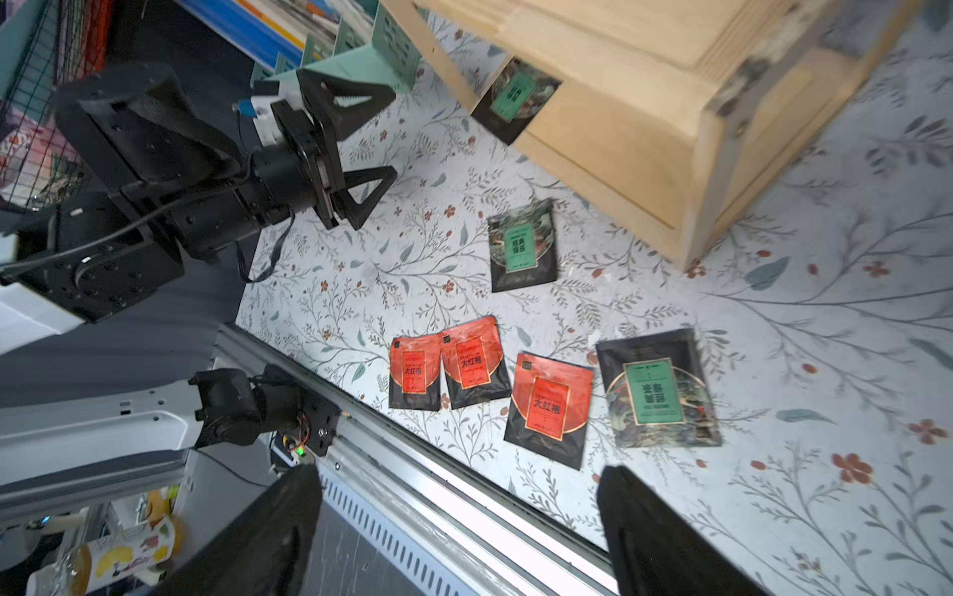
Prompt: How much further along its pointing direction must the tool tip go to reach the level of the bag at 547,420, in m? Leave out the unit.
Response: 0.186

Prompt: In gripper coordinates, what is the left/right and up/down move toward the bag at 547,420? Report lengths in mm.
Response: right 84; down 172

